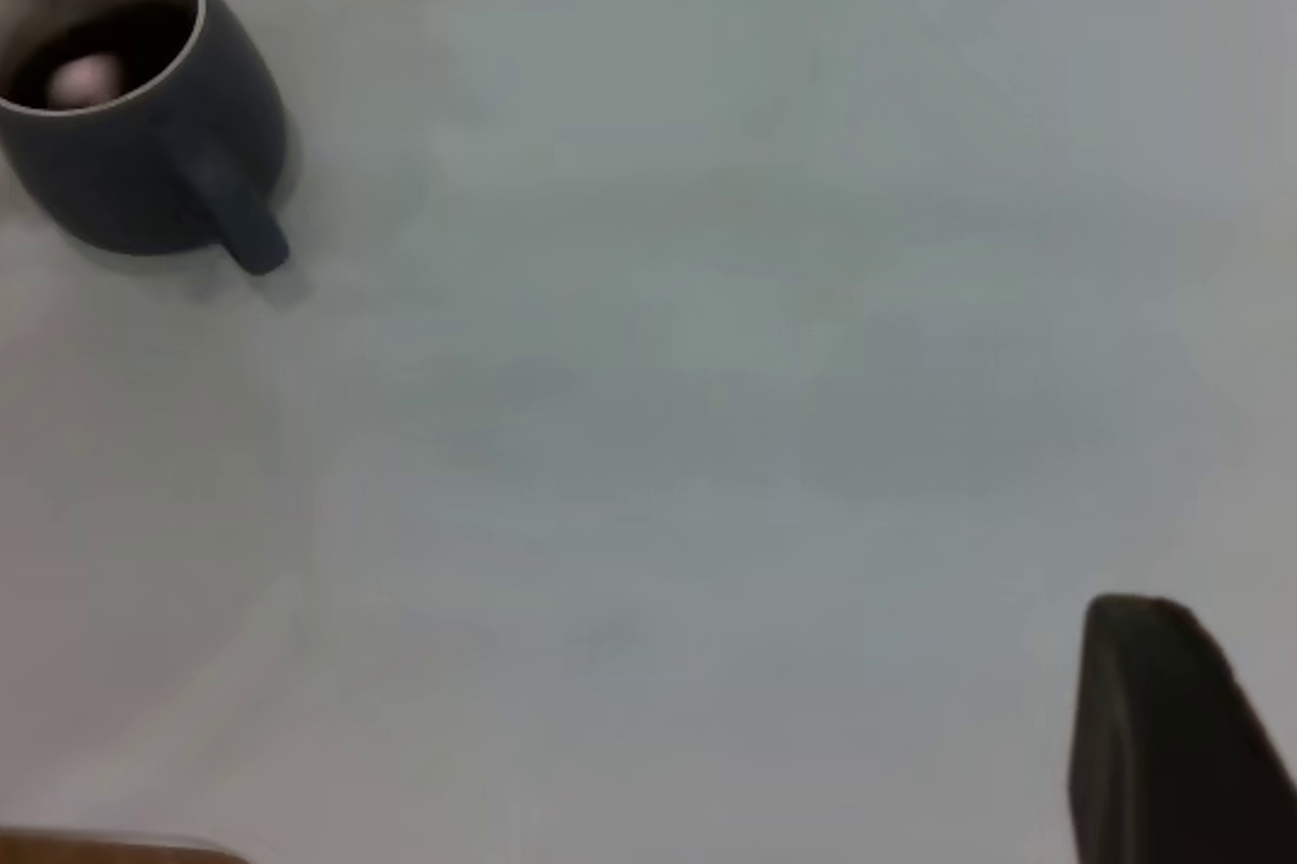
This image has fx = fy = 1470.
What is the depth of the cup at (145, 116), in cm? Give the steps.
True size ≈ 9.0 cm
Endpoints: (23, 183), (257, 56)
Size in the image = √((257 - 23)² + (183 - 56)²) = 266 px
Depth = focal length × true size / size in the image = 1470 × 9.0 / 266 = 49.7 cm
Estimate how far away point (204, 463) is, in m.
0.509
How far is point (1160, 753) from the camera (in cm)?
9.5
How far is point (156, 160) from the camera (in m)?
0.504
